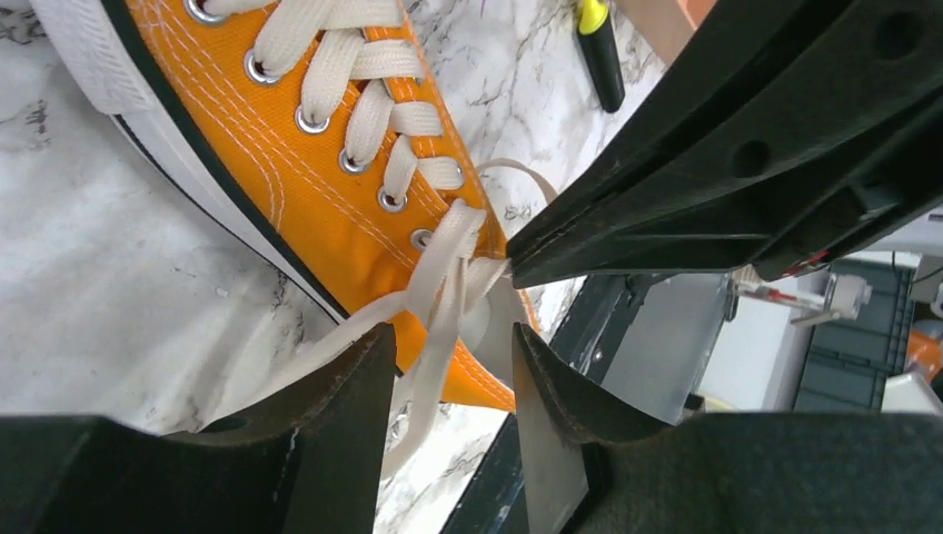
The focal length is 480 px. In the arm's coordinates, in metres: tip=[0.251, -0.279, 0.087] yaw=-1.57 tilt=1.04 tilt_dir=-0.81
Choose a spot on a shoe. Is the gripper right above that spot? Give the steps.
Shoe: pixel (273, 99)
Spot straight below the gripper: (439, 329)
Offset right in the picture ≈ -0.035 m
Offset up in the picture ≈ 0.068 m
Picture right, in the arm's axes = (cos(yaw), sin(yaw)) = (cos(-1.57), sin(-1.57)) = (0.001, -1.000)
Picture up, in the arm's axes = (-sin(yaw), cos(yaw)) = (1.000, 0.001)
Move = offset right × picture right + offset up × picture up = -0.035 × (0.001, -1.000) + 0.068 × (1.000, 0.001) = (0.068, 0.035) m
Target = tip + move = (0.251, -0.279) + (0.068, 0.035) = (0.319, -0.244) m
Length of the move = √(0.068² + 0.035²) = 0.076 m
Lined up (within 0.02 m)? 0.076 ≥ 0.02, so no
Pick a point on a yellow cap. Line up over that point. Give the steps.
Yellow cap: pixel (587, 25)
Spot straight below the gripper: (439, 329)
Offset right in the picture ≈ 0.196 m
Offset up in the picture ≈ 0.134 m
Picture right, in the arm's axes = (cos(yaw), sin(yaw)) = (cos(-1.57), sin(-1.57)) = (0.001, -1.000)
Picture up, in the arm's axes = (-sin(yaw), cos(yaw)) = (1.000, 0.001)
Move = offset right × picture right + offset up × picture up = 0.196 × (0.001, -1.000) + 0.134 × (1.000, 0.001) = (0.134, -0.196) m
Target = tip + move = (0.251, -0.279) + (0.134, -0.196) = (0.385, -0.475) m
Length of the move = √(0.134² + (-0.196)²) = 0.237 m
Already lined up (within 0.02 m)? 0.237 ≥ 0.02, so no
